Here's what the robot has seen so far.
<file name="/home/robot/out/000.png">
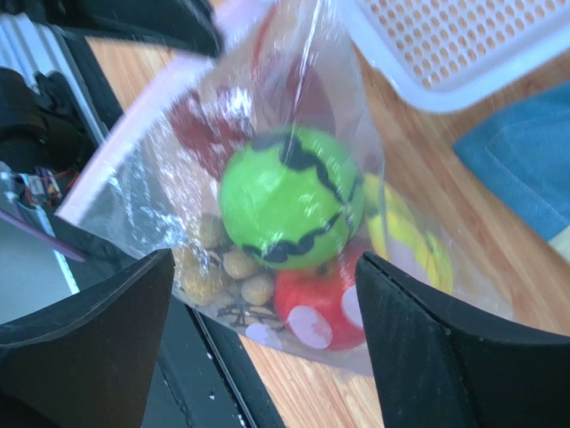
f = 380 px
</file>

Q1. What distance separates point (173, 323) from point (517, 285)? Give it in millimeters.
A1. About 354 mm.

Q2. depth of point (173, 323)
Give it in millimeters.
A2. About 431 mm.

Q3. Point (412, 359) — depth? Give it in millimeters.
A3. About 90 mm.

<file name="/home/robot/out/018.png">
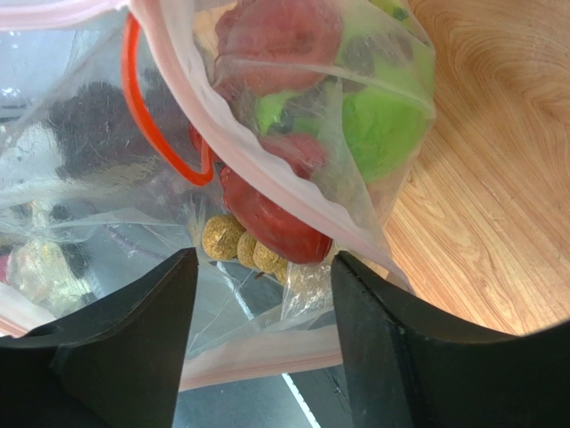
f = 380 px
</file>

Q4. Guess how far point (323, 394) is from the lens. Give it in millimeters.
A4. About 390 mm.

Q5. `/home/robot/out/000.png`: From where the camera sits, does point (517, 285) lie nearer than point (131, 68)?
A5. Yep.

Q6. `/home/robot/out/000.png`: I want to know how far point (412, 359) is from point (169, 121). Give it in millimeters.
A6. About 148 mm.

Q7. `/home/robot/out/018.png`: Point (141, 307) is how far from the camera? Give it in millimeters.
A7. About 91 mm.

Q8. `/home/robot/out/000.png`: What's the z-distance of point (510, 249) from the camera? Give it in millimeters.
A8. About 367 mm.

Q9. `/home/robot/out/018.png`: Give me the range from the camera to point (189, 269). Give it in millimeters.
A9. About 135 mm.

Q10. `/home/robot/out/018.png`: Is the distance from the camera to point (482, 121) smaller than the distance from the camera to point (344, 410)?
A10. Yep.

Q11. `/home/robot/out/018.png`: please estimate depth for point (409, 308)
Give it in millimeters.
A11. About 86 mm.

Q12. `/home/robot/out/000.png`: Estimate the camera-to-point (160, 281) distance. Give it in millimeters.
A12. About 124 mm.

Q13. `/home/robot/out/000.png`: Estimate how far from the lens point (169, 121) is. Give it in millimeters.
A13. About 182 mm.

